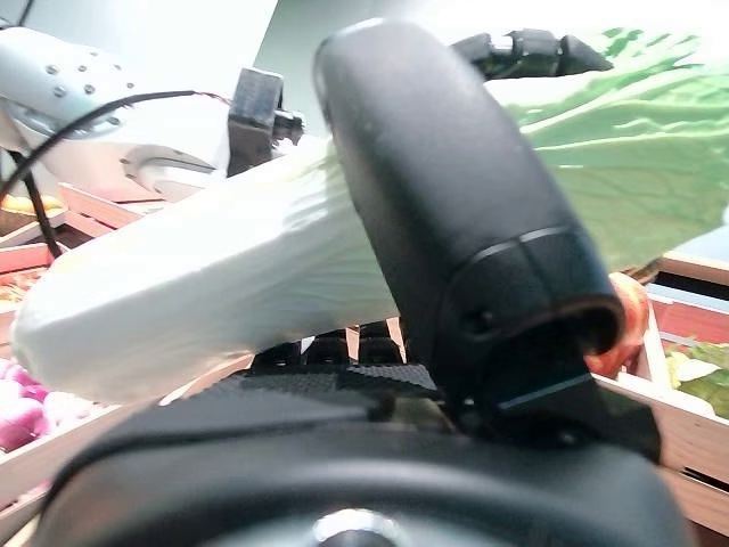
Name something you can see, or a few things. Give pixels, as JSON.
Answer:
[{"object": "stalk", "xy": [204, 296]}]

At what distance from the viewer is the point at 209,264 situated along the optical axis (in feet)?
0.298

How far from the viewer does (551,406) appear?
0.054 metres

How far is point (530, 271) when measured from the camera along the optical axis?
0.052 m
